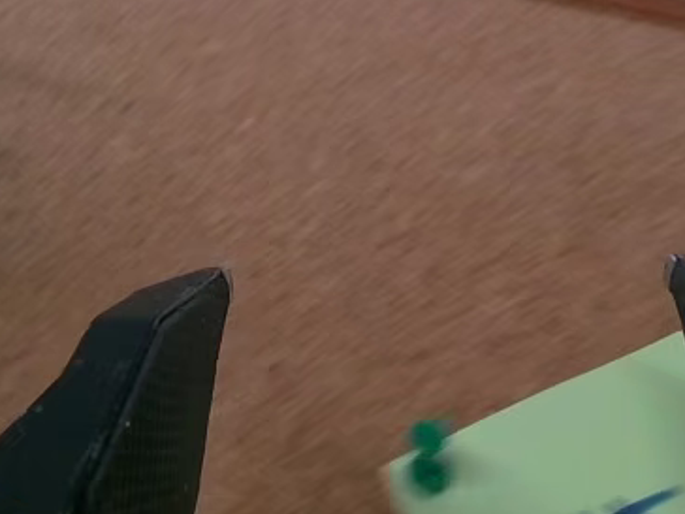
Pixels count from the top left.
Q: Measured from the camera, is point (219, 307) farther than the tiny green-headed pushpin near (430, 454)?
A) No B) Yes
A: A)
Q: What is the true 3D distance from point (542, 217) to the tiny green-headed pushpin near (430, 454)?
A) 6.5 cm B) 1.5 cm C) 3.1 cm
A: A)
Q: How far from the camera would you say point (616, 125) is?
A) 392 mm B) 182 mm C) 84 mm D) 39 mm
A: B)
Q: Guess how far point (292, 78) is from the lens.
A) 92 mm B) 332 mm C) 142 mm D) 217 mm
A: D)
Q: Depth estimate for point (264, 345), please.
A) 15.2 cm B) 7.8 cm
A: A)
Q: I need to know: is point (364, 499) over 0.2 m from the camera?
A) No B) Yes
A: A)
